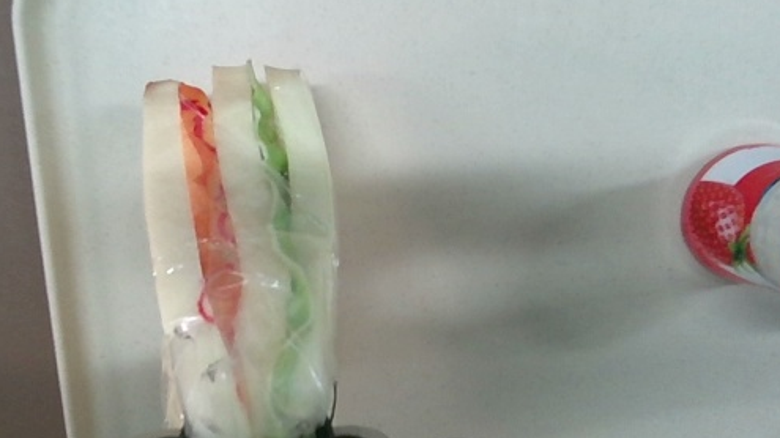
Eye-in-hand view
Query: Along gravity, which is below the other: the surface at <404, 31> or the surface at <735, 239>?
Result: surface at <404, 31>
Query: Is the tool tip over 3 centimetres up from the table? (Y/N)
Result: Y.
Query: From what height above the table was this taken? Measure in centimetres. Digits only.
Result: 22.1
